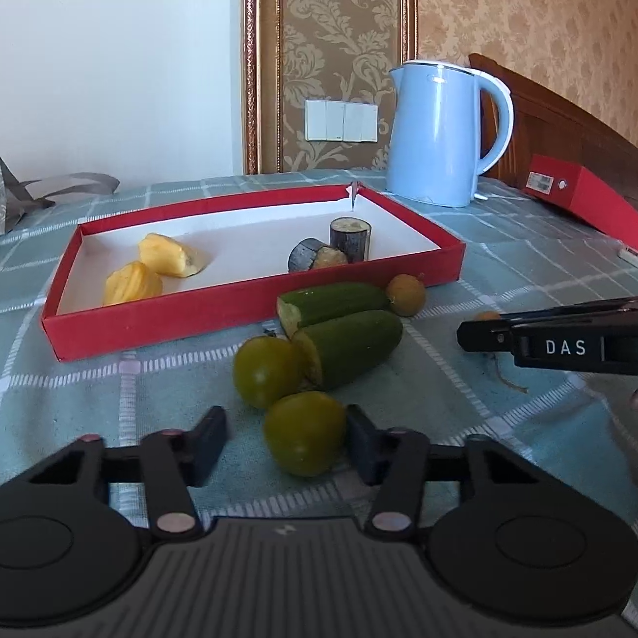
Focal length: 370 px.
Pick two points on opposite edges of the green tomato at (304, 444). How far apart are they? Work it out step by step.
True size: about 3.5 cm
Edges: (304, 391), (304, 477)
Size in pixels = 477 - 391 = 86 px
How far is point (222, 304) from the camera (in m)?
0.216
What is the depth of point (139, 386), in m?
0.190
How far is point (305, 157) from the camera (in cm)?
72.0
